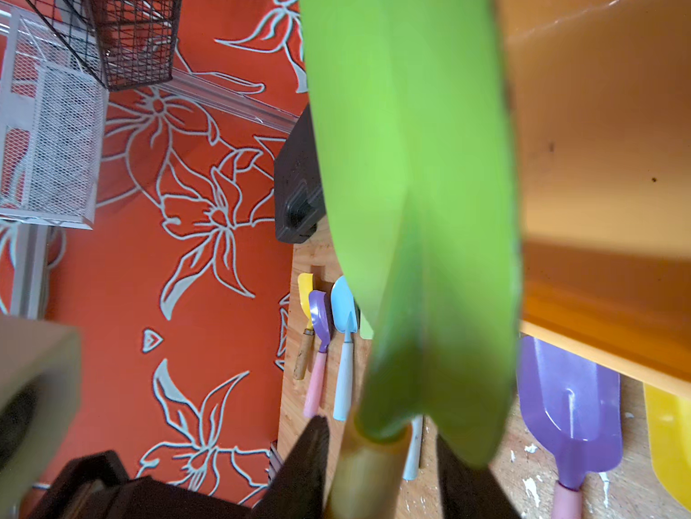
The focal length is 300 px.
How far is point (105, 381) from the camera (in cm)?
55.9
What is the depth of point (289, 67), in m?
0.575
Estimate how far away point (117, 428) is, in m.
0.569
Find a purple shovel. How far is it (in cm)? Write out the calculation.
Position in the image: (569, 389)
Endpoints: (534, 436), (621, 432)
Size in the image = sqrt((621 - 534)^2 + (436 - 432)^2) = 87 px
True size ≈ 6.2 cm
Depth = focal length * true size / size in the image = 300 * 6.2 / 87 = 21.4 cm
